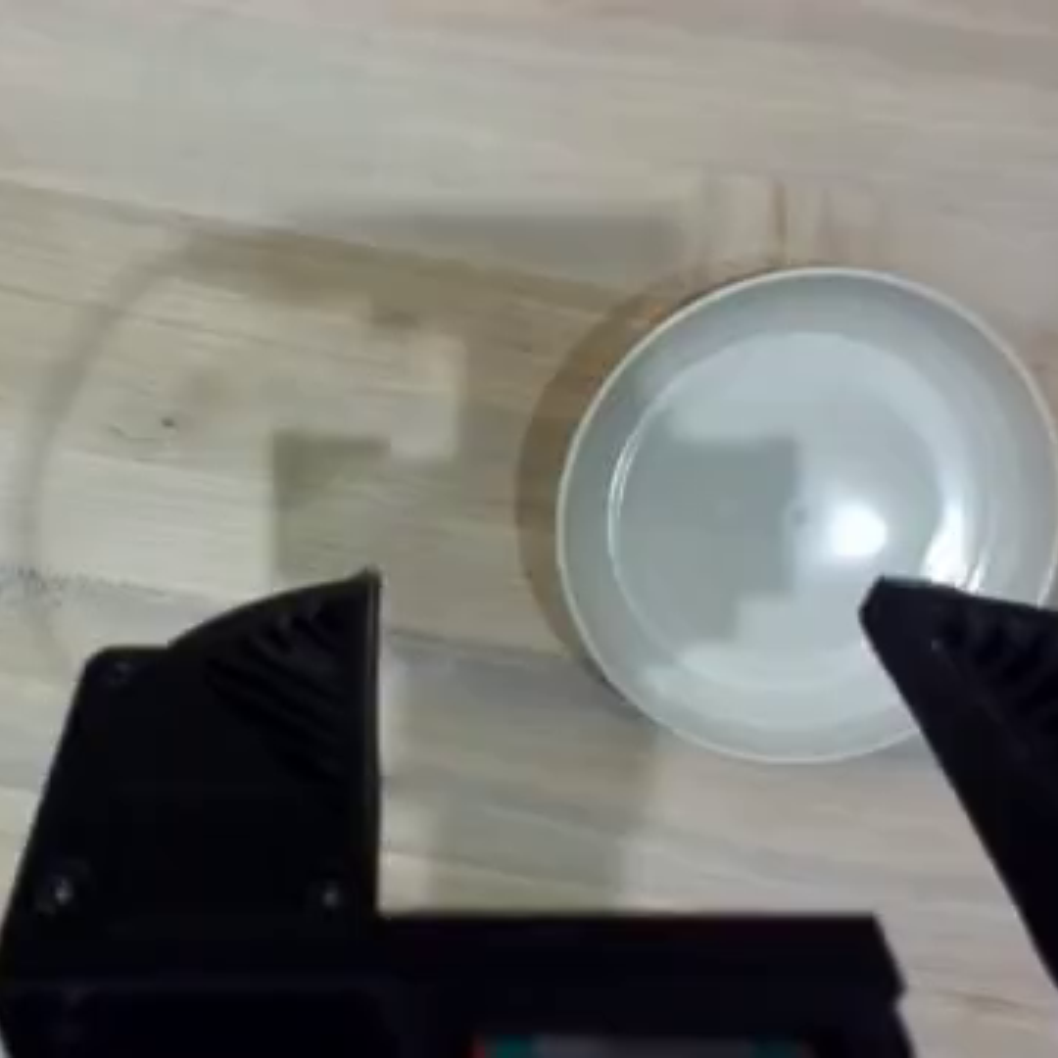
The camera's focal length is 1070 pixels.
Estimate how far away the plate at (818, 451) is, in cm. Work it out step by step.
True size ≈ 17.5 cm
Edges: (620, 691), (984, 327)
Size in pixels = √((984 - 620)² + (691 - 327)²) = 515 px
Distance from the camera = focal length × true size / size in pixels = 1070 × 17.5 / 515 = 36.4 cm
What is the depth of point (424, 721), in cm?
41.4
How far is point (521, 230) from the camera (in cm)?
38.3
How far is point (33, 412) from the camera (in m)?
0.40
